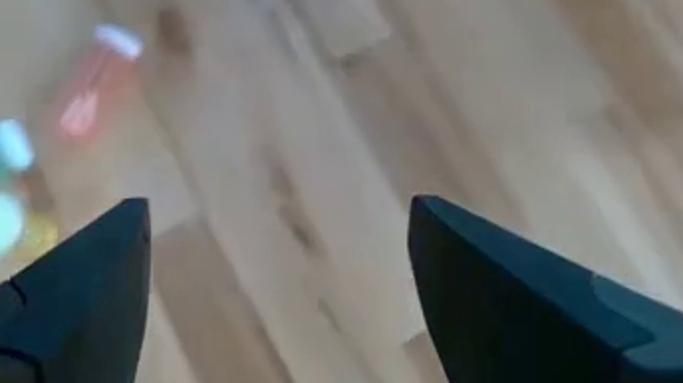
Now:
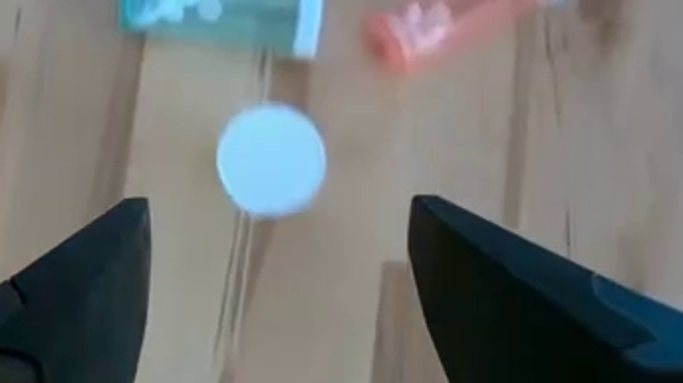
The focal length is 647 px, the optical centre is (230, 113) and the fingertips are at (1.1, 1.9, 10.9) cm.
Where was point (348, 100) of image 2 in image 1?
[67, 171]
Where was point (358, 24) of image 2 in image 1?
[49, 129]
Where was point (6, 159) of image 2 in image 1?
out of view
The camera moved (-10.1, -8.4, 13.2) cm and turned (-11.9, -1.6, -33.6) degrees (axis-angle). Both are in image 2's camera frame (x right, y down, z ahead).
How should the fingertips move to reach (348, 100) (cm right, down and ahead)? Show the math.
Same point in image 1: (67, 171)
Lens distortion: small
Corrected for the turn = (67, 171) rotated by (11.9, 1.6, 33.6) degrees = (116, -52)
Parallax in x = 116 - 348 = -232 px
Pixels from centre = 116 - 230 = -114 px
Depth = (focal length · move right - pixels from centre · move ahead) / parallax = (647 · (-10.1) - (-114) · 13.2) / (-232) = (-6534.7 - (-1504.8)) / (-232) = -5029.9 / (-232) = 21.7 cm
Right of the camera = (x - centre x) · depth / focal length = (348 - 230) · 21.7 / 647 = 4.0 cm
Down from the camera = (y - centre y) · depth / focal length = (100 - 113) · 21.7 / 647 = -0.4 cm
From the fingertips = (right, down, depth) - fingertips = (4.0, -0.4, 21.7) - (1.1, 1.9, 10.9) = (2.9, -2.3, 10.8) cm
Between the fingers? no
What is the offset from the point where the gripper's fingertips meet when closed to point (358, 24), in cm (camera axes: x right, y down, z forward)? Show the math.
Same point in image 1: (49, 129)
Lens distortion: small
Corrected for the turn = (49, 129) rotated by (11.9, 1.6, 33.6) degrees = (123, -100)
Parallax in x = 123 - 358 = -235 px
Pixels from centre = 123 - 230 = -107 px
Depth = (focal length · move right - pixels from centre · move ahead) / parallax = (647 · (-10.1) - (-107) · 13.2) / (-235) = (-6534.7 - (-1412.4)) / (-235) = -5122.3 / (-235) = 21.8 cm
Right of the camera = (x - centre x) · depth / focal length = (358 - 230) · 21.8 / 647 = 4.3 cm
Down from the camera = (y - centre y) · depth / focal length = (24 - 113) · 21.8 / 647 = -3.0 cm
From the fingertips = (right, down, depth) - fingertips = (4.3, -3.0, 21.8) - (1.1, 1.9, 10.9) = (3.2, -4.9, 10.9) cm
Between the fingers? no
